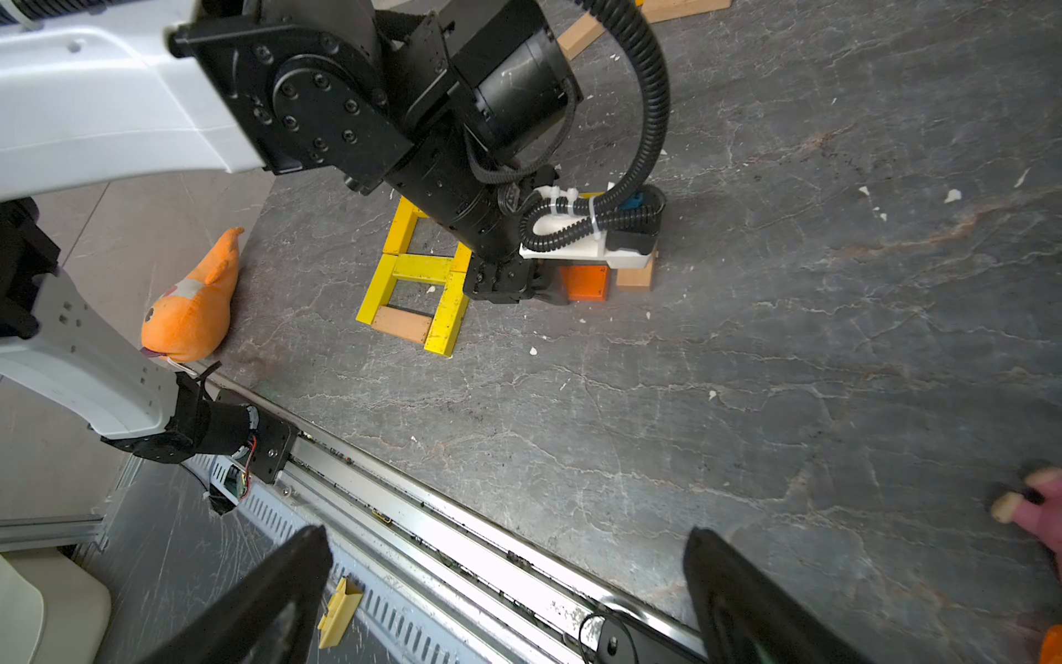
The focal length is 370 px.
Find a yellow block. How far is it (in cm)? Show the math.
Position in the image: (448, 319)
Endpoints: (436, 353), (463, 272)
Size in the image = √((463 - 436)² + (353 - 272)²) = 85 px
Real size ≈ 9.0 cm
Distance = focal length · real size / size in the image = 370 · 9.0 / 85 = 39.2 cm
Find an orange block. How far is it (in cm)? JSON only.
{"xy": [588, 280], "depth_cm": 35.0}
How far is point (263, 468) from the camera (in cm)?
47.7
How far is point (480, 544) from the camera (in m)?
0.336
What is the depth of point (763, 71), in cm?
35.1
